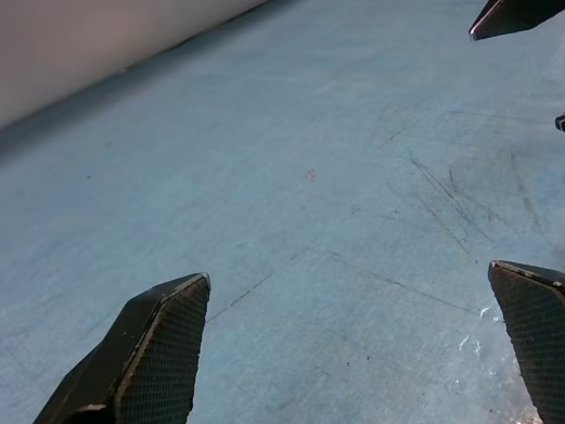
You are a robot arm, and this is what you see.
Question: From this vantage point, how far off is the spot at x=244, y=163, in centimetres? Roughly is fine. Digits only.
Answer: 30

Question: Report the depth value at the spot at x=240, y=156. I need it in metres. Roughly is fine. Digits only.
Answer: 0.31

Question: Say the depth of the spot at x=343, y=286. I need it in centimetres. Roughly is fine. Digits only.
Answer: 19

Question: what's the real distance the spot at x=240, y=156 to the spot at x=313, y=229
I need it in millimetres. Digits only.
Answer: 108

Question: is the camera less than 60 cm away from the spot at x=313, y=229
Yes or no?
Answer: Yes

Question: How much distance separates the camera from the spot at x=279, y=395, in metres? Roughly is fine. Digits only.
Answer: 0.16

